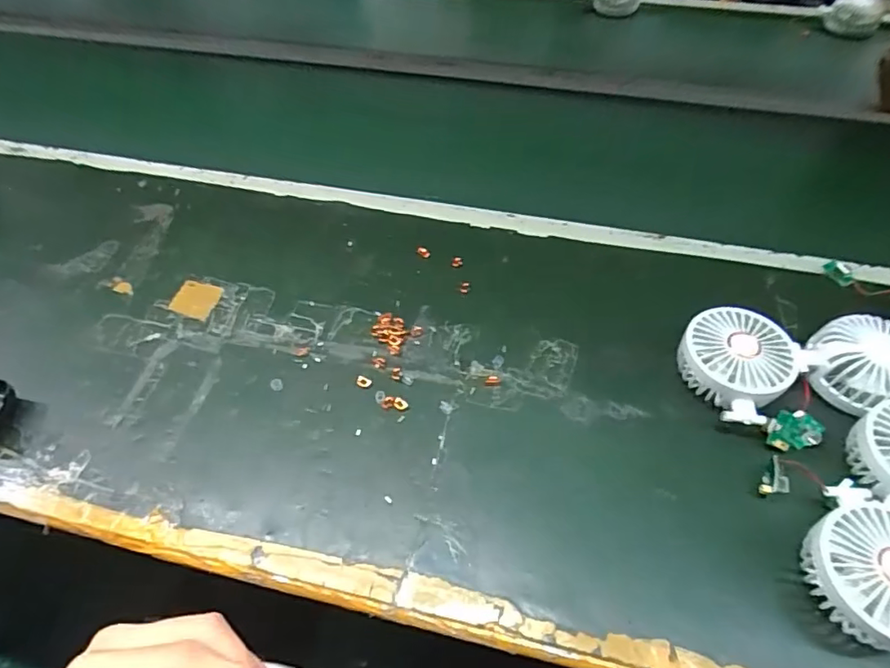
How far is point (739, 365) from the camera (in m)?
0.450
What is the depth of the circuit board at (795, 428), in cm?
44.9
